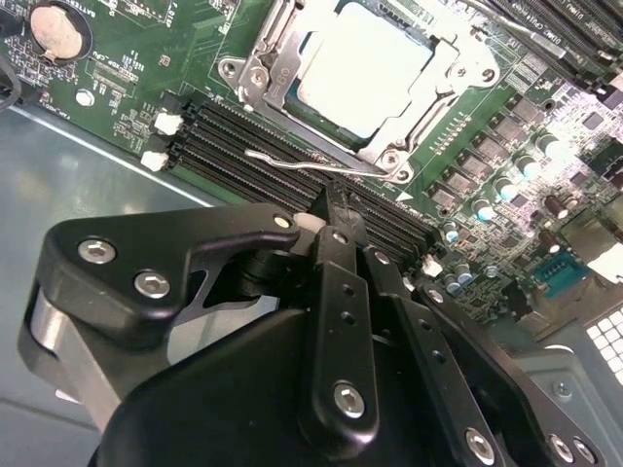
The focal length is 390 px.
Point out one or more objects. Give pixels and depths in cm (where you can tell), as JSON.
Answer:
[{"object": "cut-out window", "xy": [362, 73]}, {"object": "thin silvery wire locking lever", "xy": [293, 165]}, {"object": "green motherboard", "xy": [146, 58], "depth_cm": 16.4}]

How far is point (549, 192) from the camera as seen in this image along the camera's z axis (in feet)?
0.626

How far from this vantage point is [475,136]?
6.95 inches

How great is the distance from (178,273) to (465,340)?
2.94 inches

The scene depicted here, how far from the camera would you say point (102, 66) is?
0.167 m

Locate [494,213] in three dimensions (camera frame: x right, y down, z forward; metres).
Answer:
(0.096, -0.009, 0.200)

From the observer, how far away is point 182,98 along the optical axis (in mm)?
160

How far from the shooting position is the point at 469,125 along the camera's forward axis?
0.570 ft

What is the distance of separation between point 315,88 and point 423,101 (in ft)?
0.151

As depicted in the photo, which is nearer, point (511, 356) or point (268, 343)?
point (268, 343)

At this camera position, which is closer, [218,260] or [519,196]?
[218,260]

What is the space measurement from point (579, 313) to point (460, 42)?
0.151m

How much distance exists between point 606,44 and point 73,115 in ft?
0.753

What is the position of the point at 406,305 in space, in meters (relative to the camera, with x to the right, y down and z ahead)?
(0.024, 0.019, 0.097)

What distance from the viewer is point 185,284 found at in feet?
0.242

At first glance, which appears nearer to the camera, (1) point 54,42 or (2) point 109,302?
(2) point 109,302

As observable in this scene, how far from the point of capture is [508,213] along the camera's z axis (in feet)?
0.653

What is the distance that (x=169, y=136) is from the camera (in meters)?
0.170
